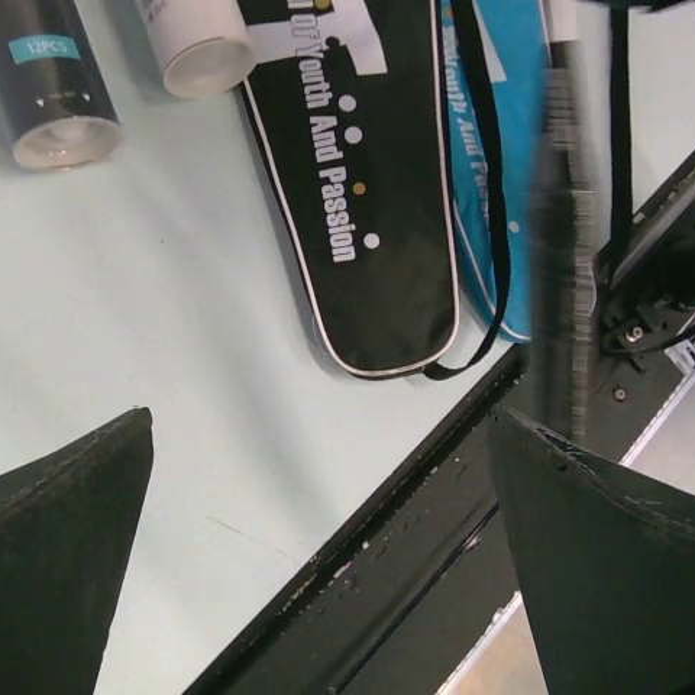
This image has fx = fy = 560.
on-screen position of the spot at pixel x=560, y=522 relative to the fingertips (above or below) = below
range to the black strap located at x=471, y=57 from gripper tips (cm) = 42
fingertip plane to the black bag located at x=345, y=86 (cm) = 32
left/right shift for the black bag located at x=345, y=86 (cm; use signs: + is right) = 2
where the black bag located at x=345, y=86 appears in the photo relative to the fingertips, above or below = above
